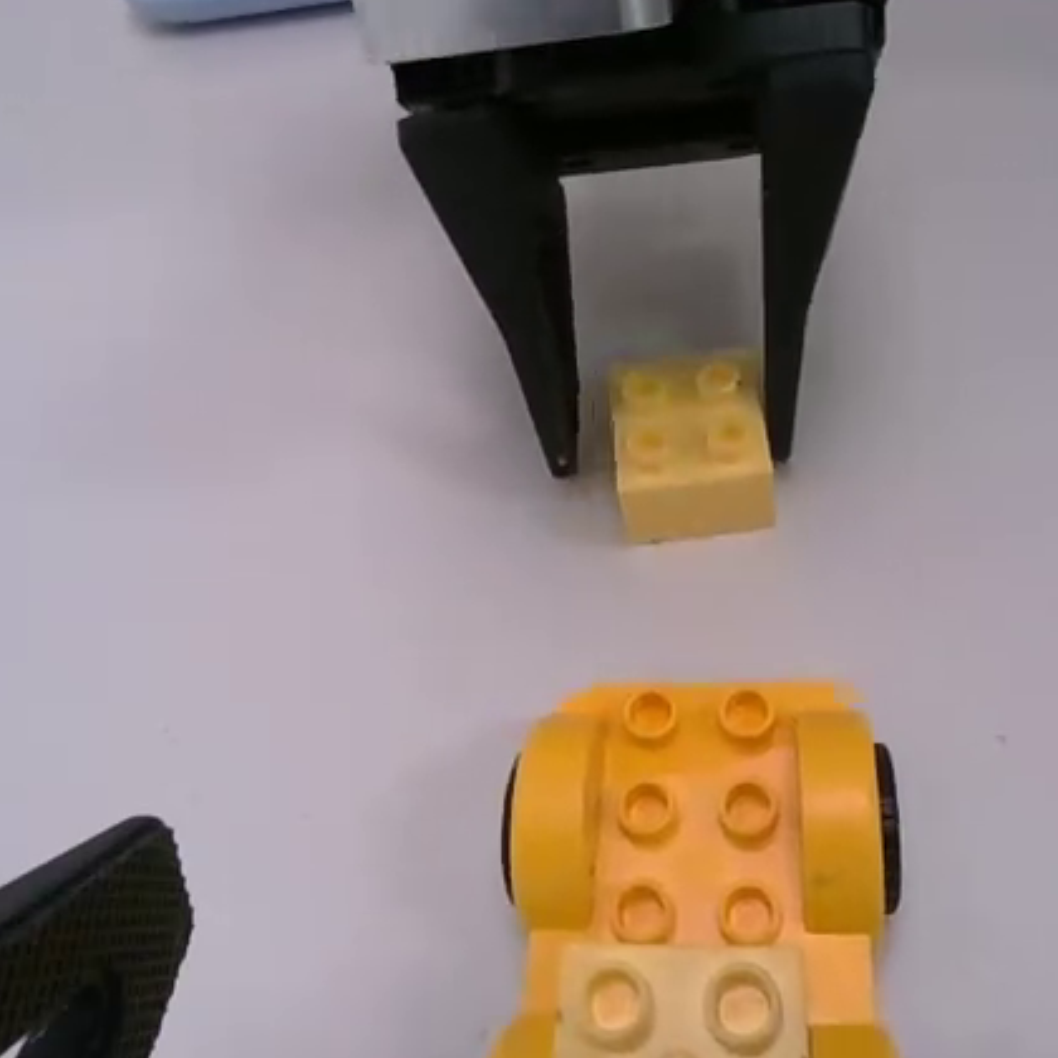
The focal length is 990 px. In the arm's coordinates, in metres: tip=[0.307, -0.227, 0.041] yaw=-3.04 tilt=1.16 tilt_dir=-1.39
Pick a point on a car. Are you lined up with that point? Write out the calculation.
Car: pixel (701, 860)
Spot straight below the gripper: (716, 978)
Offset right in the picture ≈ -0.004 m
Offset up in the picture ≈ 0.022 m
Picture right, in the arm's axes = (cos(yaw), sin(yaw)) = (cos(-3.04), sin(-3.04)) = (-0.995, -0.101)
Picture up, in the arm's axes = (-sin(yaw), cos(yaw)) = (0.101, -0.995)
Move = offset right * picture right + offset up * picture up = -0.004 * (-0.995, -0.101) + 0.022 * (0.101, -0.995) = (0.006, -0.021) m
New position = tip + move = (0.307, -0.227) + (0.006, -0.021) = (0.313, -0.248) m
Length of the move = sqrt(0.006^2 + (-0.021)^2) = 0.022 m
Lined up (within 0.02 m)? 0.022 >= 0.02, so no
